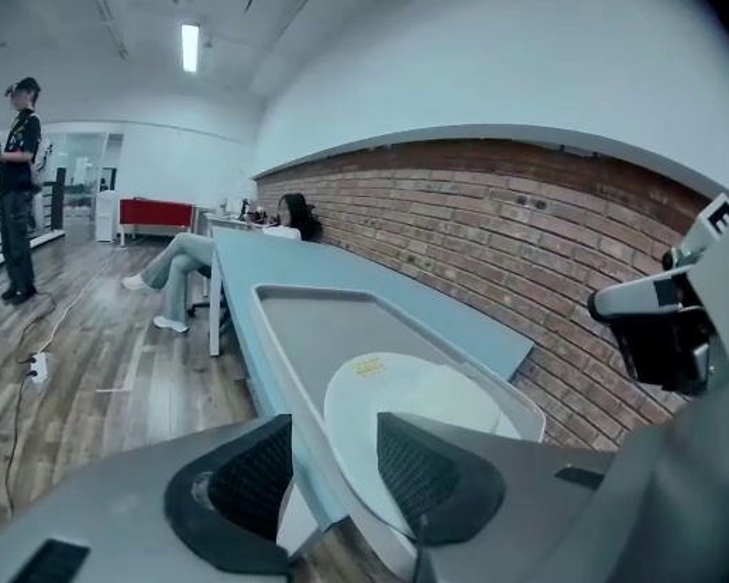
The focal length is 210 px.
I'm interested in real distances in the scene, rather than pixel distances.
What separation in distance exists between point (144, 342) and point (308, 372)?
4.825 ft

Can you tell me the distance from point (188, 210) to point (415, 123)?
353.0 centimetres

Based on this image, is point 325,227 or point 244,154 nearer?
point 325,227

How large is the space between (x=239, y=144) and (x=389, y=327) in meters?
4.620

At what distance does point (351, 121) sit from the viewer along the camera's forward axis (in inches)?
48.75

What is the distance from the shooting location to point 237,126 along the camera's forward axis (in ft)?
9.879

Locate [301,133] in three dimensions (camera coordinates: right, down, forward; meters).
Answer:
(-0.577, -1.587, 1.814)

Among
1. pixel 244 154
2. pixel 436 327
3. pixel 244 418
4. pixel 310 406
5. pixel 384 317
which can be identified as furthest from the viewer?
pixel 244 154

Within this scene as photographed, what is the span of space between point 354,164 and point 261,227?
0.871 meters

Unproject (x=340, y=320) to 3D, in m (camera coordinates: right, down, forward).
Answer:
(-0.032, 0.038, 0.280)

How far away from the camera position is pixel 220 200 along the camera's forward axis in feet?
5.018

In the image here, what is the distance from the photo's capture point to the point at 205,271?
119.0cm

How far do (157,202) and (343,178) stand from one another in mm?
3113

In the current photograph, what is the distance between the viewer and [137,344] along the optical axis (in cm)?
83.0

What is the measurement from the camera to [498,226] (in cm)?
76.2

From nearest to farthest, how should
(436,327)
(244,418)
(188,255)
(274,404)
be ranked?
(274,404)
(436,327)
(244,418)
(188,255)

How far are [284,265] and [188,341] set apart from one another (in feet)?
3.655

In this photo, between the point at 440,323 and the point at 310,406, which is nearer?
the point at 310,406

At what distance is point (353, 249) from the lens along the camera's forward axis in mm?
1371

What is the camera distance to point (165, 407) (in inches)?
24.37

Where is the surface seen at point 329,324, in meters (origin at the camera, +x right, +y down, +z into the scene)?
(-0.043, 0.041, 0.256)

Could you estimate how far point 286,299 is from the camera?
28.5 cm

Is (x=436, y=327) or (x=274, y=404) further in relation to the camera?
(x=436, y=327)
